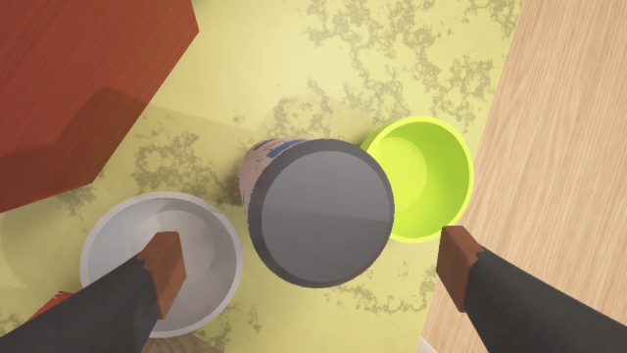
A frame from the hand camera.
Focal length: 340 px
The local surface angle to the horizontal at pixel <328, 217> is 0°.
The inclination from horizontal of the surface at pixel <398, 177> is 0°.
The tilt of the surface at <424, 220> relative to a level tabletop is 76°.
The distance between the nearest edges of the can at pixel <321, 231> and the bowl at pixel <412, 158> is 2.0 cm.
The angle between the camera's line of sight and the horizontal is 75°.
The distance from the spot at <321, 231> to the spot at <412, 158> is 16.7 cm.
